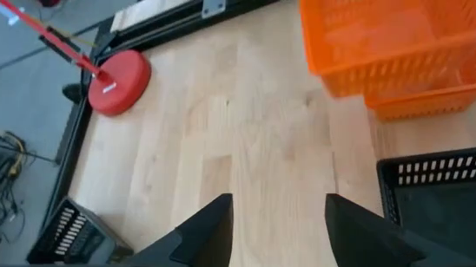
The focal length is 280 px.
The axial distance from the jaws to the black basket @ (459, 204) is 14 cm.
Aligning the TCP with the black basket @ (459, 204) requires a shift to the right.
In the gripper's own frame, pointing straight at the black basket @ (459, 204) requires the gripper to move down.
